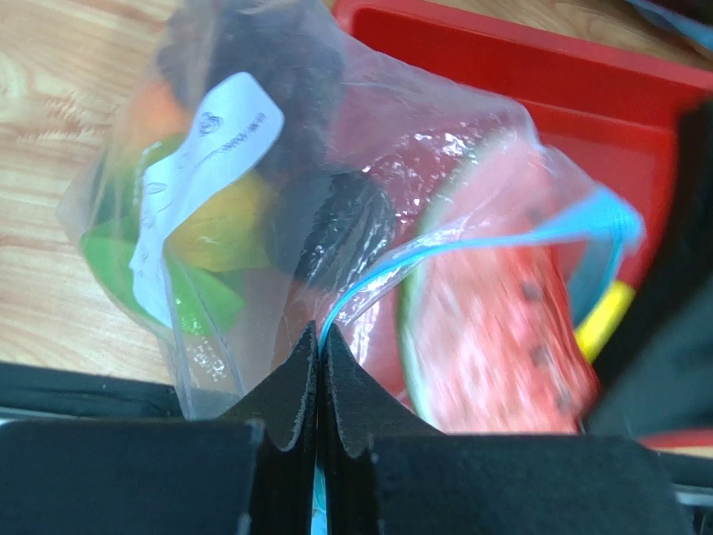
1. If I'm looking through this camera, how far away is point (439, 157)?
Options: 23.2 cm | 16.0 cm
16.0 cm
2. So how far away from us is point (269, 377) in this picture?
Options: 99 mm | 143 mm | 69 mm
99 mm
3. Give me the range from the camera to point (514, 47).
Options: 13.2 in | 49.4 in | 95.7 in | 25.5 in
13.2 in
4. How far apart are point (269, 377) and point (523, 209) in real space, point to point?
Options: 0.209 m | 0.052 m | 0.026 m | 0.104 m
0.104 m
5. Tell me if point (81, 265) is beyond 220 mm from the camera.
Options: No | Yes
Yes
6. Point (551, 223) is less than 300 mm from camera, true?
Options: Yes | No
Yes
